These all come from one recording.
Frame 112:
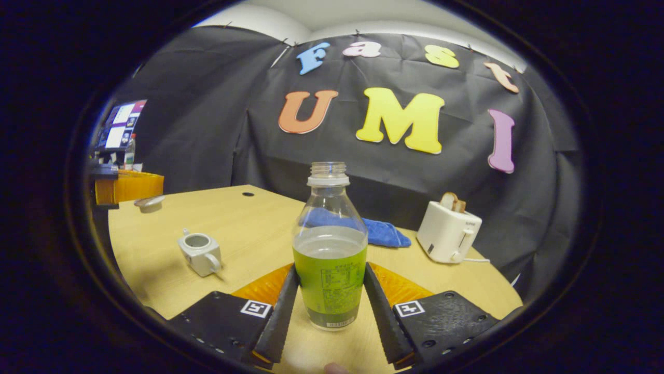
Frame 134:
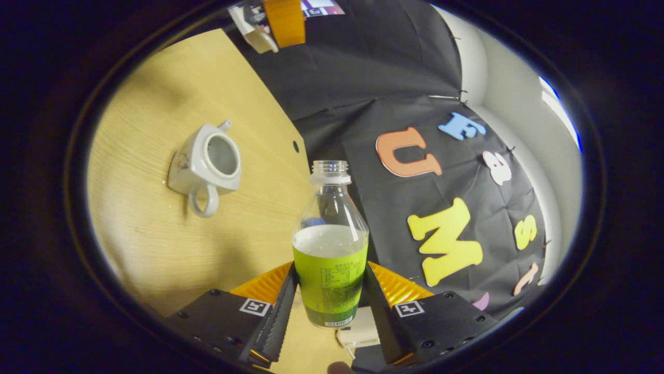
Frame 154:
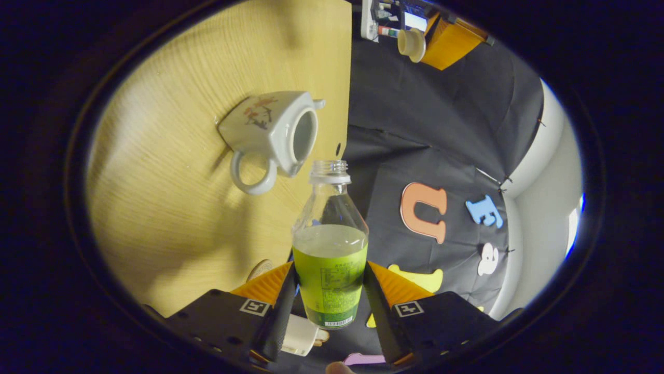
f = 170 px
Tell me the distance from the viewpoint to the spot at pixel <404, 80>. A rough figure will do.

Around 68 centimetres.

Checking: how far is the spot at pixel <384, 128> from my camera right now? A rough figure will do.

Around 94 centimetres.

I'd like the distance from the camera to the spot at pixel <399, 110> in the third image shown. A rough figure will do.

Around 78 centimetres.

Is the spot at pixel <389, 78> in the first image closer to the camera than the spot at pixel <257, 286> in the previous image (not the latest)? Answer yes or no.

No.

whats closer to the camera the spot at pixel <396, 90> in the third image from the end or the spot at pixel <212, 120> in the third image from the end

The spot at pixel <396, 90> in the third image from the end.

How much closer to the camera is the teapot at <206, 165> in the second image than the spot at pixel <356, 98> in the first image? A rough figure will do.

56 centimetres.

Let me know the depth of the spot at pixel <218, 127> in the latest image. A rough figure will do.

Around 13 centimetres.

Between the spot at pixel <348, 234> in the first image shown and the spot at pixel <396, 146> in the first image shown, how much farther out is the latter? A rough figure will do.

Around 50 centimetres.

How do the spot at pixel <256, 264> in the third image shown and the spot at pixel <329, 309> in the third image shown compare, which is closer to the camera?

The spot at pixel <329, 309> in the third image shown.

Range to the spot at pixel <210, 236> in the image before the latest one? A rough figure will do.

Around 17 centimetres.

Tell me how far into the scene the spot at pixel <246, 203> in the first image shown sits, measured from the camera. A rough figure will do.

Around 60 centimetres.

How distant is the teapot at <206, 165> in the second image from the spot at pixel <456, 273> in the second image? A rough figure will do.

Around 82 centimetres.

